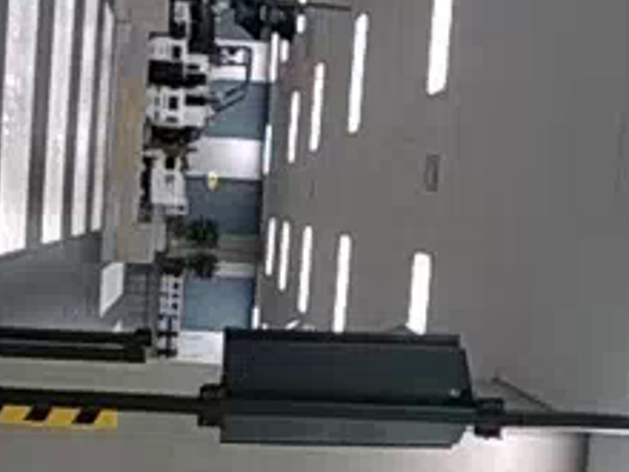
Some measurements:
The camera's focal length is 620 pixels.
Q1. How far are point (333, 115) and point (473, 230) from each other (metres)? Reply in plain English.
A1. Just about 4.11 m.

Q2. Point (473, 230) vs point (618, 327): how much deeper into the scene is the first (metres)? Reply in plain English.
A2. That's about 1.26 m.

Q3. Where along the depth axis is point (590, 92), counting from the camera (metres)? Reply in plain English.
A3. 2.79 m or so.

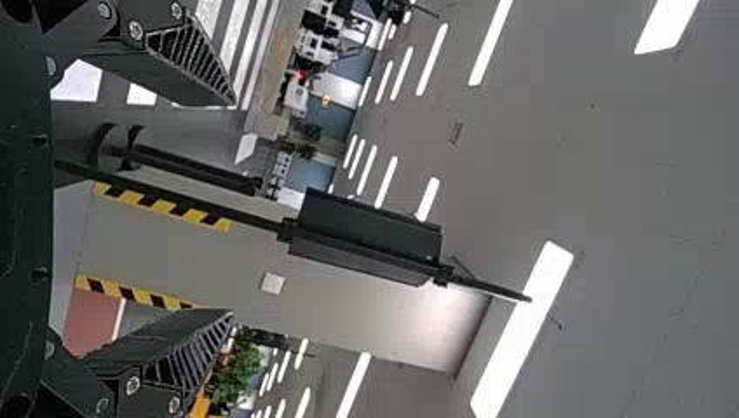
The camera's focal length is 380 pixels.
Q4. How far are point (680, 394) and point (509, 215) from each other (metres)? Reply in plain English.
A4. Just about 1.57 m.

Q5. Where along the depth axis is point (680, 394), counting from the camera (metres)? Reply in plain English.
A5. 1.41 m or so.

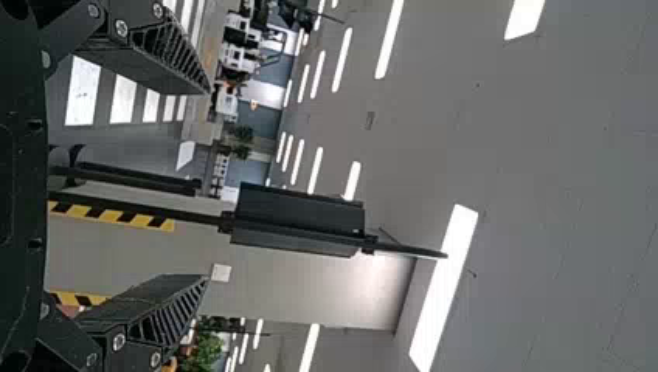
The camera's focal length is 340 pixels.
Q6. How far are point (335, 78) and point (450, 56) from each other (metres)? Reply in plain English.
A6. Just about 3.76 m.

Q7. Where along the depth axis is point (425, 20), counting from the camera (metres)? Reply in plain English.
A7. 3.42 m or so.

